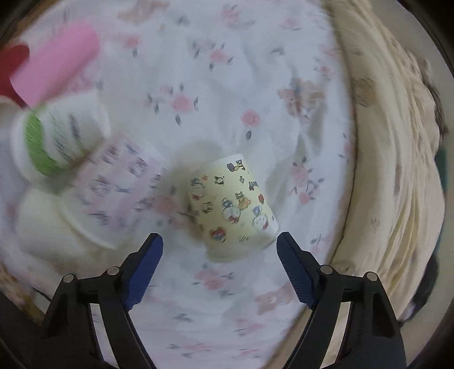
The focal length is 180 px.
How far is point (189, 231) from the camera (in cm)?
16.8
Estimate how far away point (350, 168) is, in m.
0.205
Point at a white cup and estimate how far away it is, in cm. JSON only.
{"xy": [106, 201], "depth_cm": 8.9}
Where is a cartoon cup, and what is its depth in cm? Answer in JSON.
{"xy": [235, 219], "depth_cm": 11.9}
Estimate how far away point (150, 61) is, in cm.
13.6
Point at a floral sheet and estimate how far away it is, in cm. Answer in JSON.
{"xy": [202, 80], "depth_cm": 15.6}
